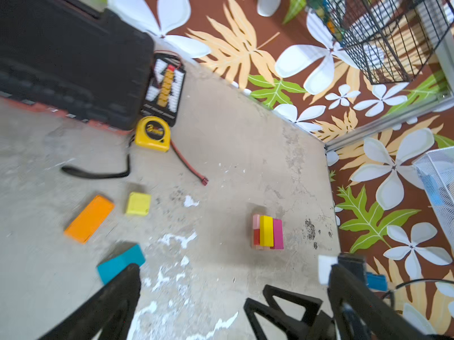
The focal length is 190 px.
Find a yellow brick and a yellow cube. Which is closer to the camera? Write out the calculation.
Yellow brick: at (266, 221), depth ≈ 41.8 cm
Yellow cube: at (140, 200), depth ≈ 29.4 cm
Comparison: 29.4 < 41.8
Closer: yellow cube
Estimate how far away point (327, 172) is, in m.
0.737
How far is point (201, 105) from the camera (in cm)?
45.8
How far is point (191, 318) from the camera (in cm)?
31.6
